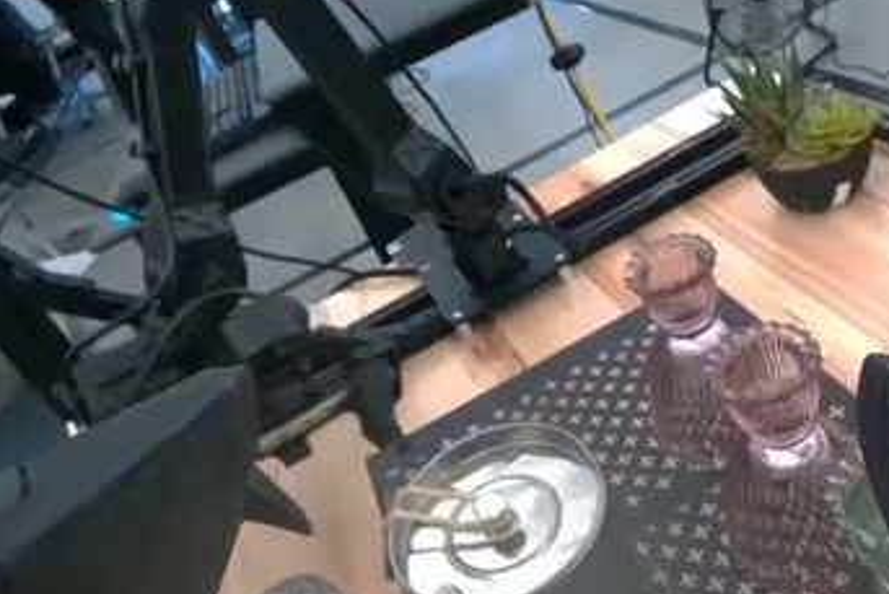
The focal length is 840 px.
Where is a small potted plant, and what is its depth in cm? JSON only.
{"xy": [807, 128], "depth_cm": 69.5}
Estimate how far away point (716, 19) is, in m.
2.878
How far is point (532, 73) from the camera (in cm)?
379.2
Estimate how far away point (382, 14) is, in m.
1.346
